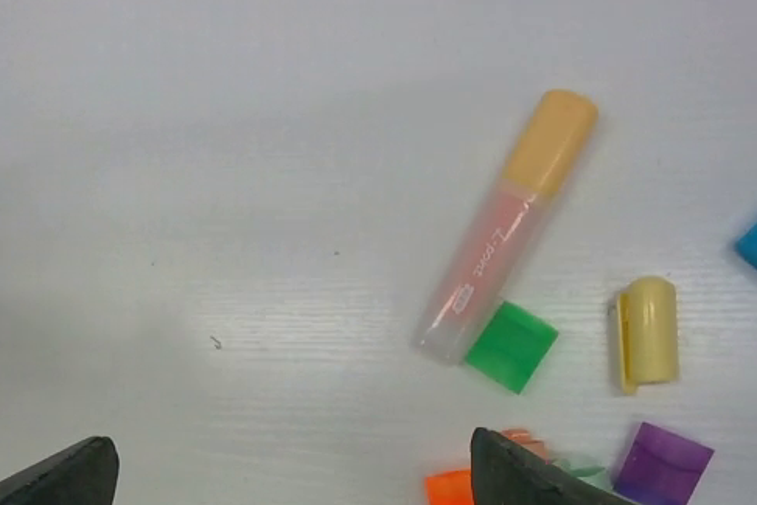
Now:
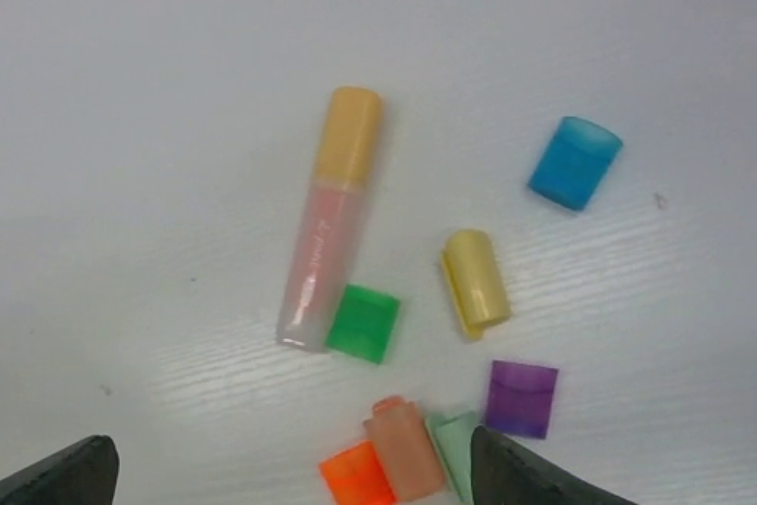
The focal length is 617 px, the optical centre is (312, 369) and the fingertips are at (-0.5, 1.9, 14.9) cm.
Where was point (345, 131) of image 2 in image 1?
[550, 139]
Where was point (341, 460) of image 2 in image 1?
[449, 480]
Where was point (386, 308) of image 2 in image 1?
[541, 337]
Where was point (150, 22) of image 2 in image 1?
out of view
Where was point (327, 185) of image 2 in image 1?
[512, 192]
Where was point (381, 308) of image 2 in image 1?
[536, 336]
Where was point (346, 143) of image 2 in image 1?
[547, 152]
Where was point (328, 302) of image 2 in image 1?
[479, 314]
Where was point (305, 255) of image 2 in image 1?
[469, 259]
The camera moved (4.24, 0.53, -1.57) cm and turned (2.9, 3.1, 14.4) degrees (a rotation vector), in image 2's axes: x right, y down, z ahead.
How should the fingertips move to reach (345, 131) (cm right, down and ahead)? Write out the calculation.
In image 1: (550, 139)
Lens distortion: small
Corrected for the turn = (550, 139) rotated by (-2.9, -3.1, -14.4) degrees = (451, 131)
Shift in x = 451 - 345 = 106 px
Pixels from centre = 451 - 312 = 139 px
Depth = (focal length * move right - pixels from centre * move ahead) / shift = (617 * 4.24 - 139 * (-1.57)) / 106 = (2616.08 - (-218.23)) / 106 = 2834.31 / 106 = 26.7 cm
Right of the camera = (x - centre x) * depth / focal length = (345 - 312) * 26.7 / 617 = 1.4 cm
Down from the camera = (y - centre y) * depth / focal length = (131 - 369) * 26.7 / 617 = -10.3 cm
Offset = (right, down, depth) - fingertips = (1.4, -10.3, 26.7) - (-0.5, 1.9, 14.9) = (1.9, -12.2, 11.8) cm
If I closed now, would that point be between the fingertips? no
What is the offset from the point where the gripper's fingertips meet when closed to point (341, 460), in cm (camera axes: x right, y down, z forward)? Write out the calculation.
In image 1: (449, 480)
Lens distortion: small
Corrected for the turn = (449, 480) rotated by (-2.9, -3.1, -14.4) degrees = (443, 477)
Shift in x = 443 - 341 = 102 px
Pixels from centre = 443 - 312 = 131 px
Depth = (focal length * move right - pixels from centre * move ahead) / shift = (617 * 4.24 - 131 * (-1.57)) / 102 = (2616.08 - (-205.67)) / 102 = 2821.75 / 102 = 27.7 cm
Right of the camera = (x - centre x) * depth / focal length = (341 - 312) * 27.7 / 617 = 1.3 cm
Down from the camera = (y - centre y) * depth / focal length = (460 - 369) * 27.7 / 617 = 4.1 cm
Offset = (right, down, depth) - fingertips = (1.3, 4.1, 27.7) - (-0.5, 1.9, 14.9) = (1.8, 2.2, 12.8) cm
If I closed now, would that point be between the fingertips? no
